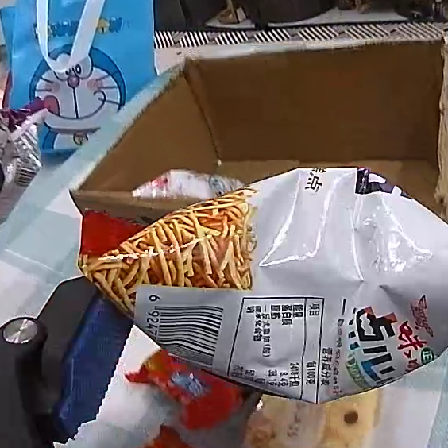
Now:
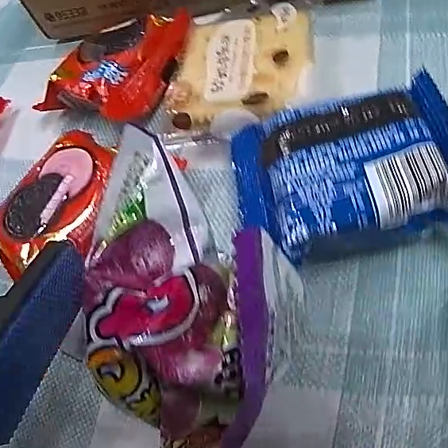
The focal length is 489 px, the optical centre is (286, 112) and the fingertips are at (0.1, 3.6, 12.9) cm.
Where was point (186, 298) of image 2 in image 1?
out of view
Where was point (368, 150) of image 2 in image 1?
out of view
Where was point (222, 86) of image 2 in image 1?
[297, 432]
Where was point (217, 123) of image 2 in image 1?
out of view
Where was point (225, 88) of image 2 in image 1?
[299, 436]
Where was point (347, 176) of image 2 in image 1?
out of view
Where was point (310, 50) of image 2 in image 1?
[377, 412]
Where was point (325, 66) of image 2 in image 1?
[386, 428]
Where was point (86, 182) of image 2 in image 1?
out of view
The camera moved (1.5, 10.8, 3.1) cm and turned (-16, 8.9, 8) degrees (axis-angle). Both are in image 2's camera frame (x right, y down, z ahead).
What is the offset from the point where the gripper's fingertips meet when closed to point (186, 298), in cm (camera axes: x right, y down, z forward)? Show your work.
Same point in image 1: out of view, so can't triangulate
Estimated depth ≈ 11.5 cm
Right of the camera ≈ -2.5 cm
Down from the camera ≈ 4.7 cm
Offset = (right, down, depth) − fingertips = (-2.5, 4.7, 11.5) − (0.1, 3.6, 12.9) = (-2.6, 1.1, -1.4) cm
Between the fingers? maybe
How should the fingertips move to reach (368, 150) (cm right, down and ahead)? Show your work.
Same point in image 1: out of view, so can't triangulate
Estimated depth ≈ 15.5 cm
Right of the camera = (x − centre x) × depth ÷ focal length = (368 − 286) × 15.5 ÷ 489 = 2.6 cm
Down from the camera = (y − centre y) × depth ÷ focal length = (150 − 112) × 15.5 ÷ 489 = 1.2 cm
Offset = (right, down, depth) − fingertips = (2.6, 1.2, 15.5) − (0.1, 3.6, 12.9) = (2.5, -2.4, 2.6) cm
Between the fingers? no
